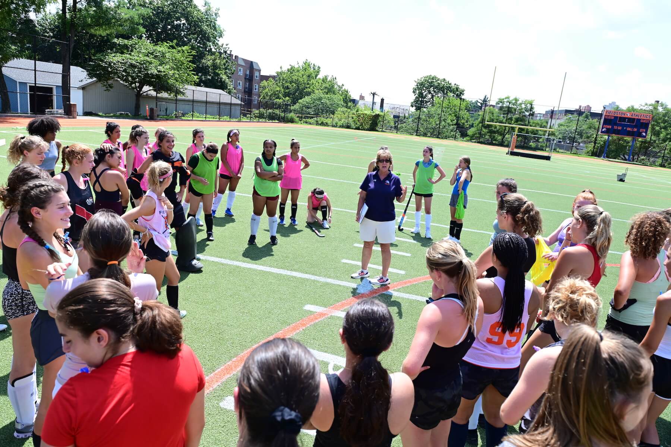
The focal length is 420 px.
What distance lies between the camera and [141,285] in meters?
2.69

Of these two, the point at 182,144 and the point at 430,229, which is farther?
the point at 182,144

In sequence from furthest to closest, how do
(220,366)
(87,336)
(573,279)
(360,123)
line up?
1. (360,123)
2. (220,366)
3. (573,279)
4. (87,336)

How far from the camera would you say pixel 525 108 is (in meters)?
50.2

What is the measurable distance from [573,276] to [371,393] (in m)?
2.54

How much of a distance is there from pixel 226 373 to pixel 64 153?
3.13 meters

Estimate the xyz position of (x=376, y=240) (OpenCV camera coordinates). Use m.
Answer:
(0.86, 0.36, 8.89)

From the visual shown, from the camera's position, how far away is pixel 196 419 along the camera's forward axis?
2.12m

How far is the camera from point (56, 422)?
166 cm

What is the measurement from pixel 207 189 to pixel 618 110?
191 ft

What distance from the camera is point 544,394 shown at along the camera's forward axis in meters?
2.13

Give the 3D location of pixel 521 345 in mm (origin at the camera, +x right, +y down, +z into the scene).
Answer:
(1500, 987, 3396)

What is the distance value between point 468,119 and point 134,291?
5788 cm

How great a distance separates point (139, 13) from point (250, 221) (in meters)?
35.7

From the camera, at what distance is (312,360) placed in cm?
160

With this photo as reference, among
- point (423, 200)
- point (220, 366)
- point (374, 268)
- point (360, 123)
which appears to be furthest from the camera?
point (360, 123)

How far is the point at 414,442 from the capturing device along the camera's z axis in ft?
8.98

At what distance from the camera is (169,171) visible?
16.3 feet

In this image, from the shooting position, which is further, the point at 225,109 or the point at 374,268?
the point at 225,109

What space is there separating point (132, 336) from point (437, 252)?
1813mm

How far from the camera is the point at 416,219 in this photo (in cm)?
984

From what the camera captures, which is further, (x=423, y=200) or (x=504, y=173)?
(x=504, y=173)

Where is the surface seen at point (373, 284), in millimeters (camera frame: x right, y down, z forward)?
(599, 971, 6672)
